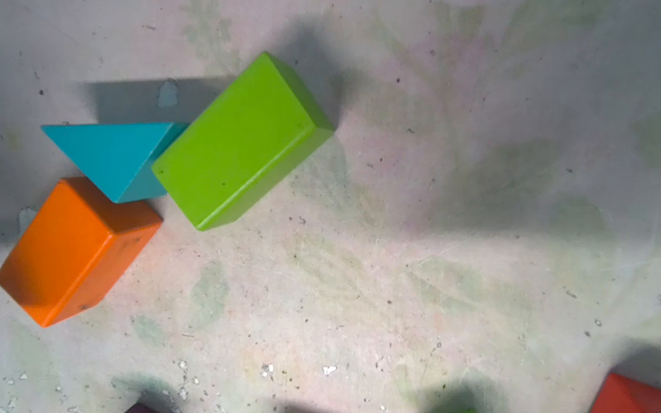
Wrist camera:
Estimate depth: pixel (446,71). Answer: It's about 15.0 centimeters away.
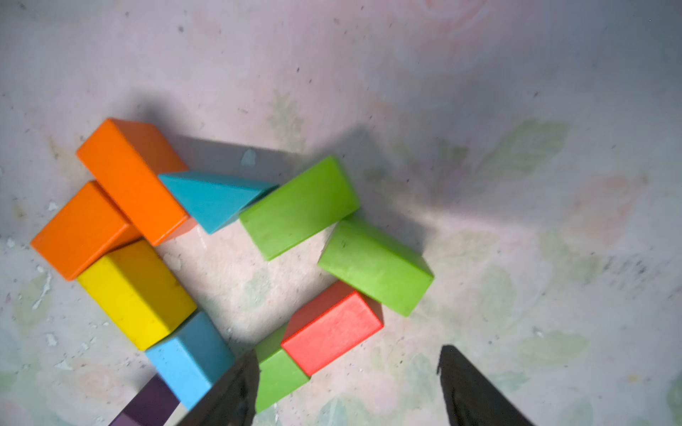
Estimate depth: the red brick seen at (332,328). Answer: It's about 14.6 centimeters away.
